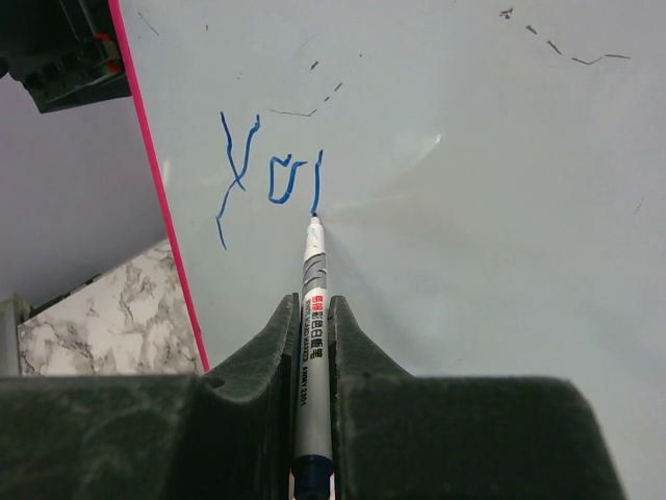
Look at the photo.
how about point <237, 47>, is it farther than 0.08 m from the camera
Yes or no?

yes

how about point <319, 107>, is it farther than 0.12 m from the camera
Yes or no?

yes

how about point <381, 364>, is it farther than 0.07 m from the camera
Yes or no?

yes

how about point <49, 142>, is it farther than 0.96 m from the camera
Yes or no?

no

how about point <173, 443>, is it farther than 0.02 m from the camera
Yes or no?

yes

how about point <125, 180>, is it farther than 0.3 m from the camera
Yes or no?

yes

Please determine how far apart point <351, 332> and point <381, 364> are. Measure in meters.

0.022

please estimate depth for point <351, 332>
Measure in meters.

0.108

